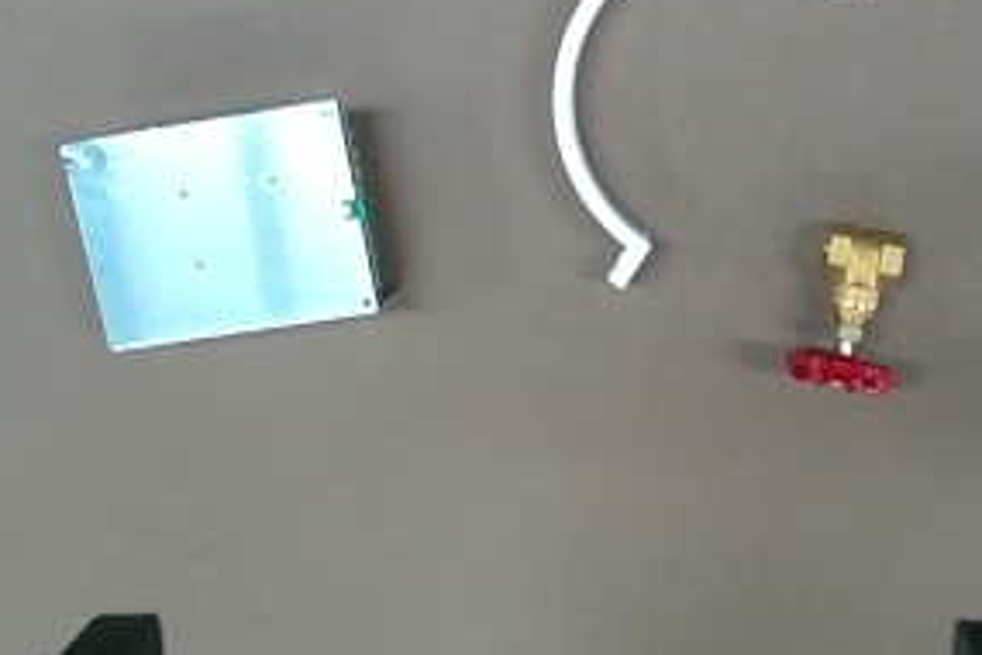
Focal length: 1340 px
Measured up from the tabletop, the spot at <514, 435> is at 0.0 centimetres.
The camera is 61.6 centimetres above the tabletop.
